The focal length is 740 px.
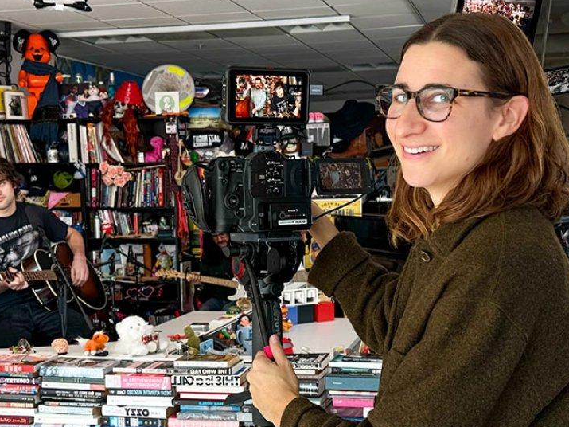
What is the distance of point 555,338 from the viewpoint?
37.8 inches

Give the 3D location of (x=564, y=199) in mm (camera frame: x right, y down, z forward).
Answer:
(416, -21, 1103)

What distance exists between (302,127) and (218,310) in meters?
3.78

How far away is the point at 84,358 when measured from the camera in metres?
2.47

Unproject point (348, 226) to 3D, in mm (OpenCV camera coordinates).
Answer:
(426, 87, 4907)

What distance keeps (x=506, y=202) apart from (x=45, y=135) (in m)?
6.37

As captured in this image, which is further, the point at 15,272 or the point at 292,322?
the point at 15,272

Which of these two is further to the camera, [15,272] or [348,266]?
[15,272]

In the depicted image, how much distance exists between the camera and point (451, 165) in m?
1.07

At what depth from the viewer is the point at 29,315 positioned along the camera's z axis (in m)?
4.55

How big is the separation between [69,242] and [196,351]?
2849mm

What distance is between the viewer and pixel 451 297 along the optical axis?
0.94 m

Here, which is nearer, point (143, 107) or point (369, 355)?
point (369, 355)

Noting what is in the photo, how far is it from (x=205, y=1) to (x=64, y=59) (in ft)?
10.8

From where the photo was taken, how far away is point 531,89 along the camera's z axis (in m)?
1.06

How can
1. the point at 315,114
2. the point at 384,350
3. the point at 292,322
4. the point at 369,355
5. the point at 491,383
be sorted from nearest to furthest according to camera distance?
1. the point at 491,383
2. the point at 384,350
3. the point at 369,355
4. the point at 292,322
5. the point at 315,114

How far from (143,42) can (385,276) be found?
744 cm

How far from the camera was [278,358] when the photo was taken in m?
1.26

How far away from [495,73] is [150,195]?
235 inches

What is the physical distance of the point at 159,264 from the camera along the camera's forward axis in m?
6.88

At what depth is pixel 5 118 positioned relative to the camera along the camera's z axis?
6.87 meters

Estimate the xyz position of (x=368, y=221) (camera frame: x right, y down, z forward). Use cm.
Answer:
(54, 5, 473)

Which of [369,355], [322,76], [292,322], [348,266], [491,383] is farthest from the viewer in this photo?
[322,76]
